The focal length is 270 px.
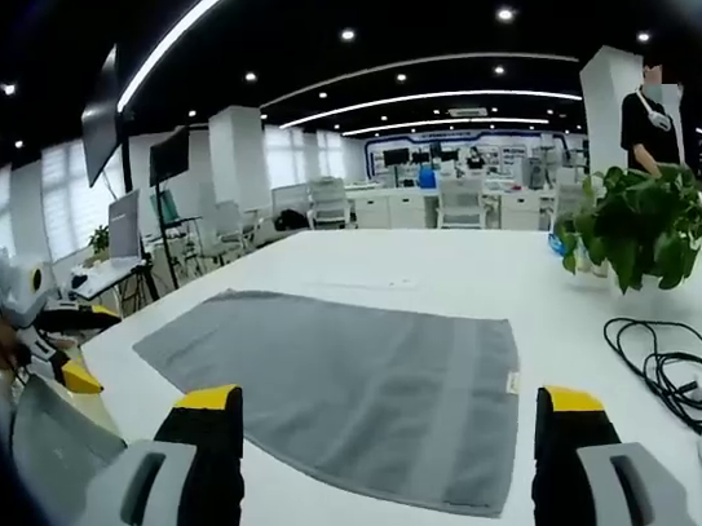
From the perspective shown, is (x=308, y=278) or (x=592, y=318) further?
(x=308, y=278)

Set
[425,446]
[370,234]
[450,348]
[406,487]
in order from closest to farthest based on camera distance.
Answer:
[406,487] < [425,446] < [450,348] < [370,234]

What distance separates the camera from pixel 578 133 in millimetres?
4402

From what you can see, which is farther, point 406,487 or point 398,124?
point 398,124

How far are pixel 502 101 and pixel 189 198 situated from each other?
6.712 meters

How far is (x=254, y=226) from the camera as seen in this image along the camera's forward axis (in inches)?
149.68

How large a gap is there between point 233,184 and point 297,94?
2100mm

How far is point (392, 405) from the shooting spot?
293mm

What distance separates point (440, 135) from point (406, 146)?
2.699 ft

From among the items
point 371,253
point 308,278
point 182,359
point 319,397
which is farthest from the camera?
point 371,253

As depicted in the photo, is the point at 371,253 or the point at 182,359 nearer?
the point at 182,359

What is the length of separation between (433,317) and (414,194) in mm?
2465

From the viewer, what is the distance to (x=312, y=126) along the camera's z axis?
19.661 feet

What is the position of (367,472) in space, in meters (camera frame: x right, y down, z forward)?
(0.010, 0.203, 0.209)

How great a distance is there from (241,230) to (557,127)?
702.3cm

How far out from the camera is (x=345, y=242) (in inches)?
42.56

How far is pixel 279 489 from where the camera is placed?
0.194 meters

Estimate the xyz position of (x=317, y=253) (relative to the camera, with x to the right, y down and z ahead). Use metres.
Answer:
(-0.119, -0.032, 0.970)

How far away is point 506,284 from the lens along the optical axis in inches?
21.33

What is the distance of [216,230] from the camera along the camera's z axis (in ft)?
11.621

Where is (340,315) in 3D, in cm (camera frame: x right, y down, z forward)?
(-2.1, 10.2, 52.3)

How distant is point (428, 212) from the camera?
9.233 ft

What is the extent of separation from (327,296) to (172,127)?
220.29 inches
